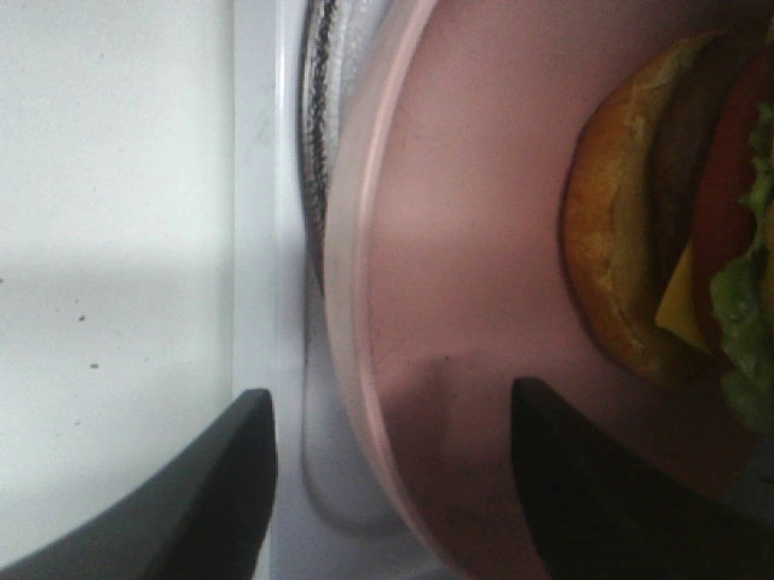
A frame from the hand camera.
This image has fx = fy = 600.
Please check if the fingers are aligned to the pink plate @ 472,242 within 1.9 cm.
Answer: no
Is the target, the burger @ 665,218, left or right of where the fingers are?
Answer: My answer: right.
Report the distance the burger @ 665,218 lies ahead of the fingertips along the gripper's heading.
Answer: Around 6.0 cm to go.
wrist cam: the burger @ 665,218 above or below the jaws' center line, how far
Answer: Looks like 2.5 cm up.
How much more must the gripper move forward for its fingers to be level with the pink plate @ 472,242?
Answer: 5.7 cm ahead.
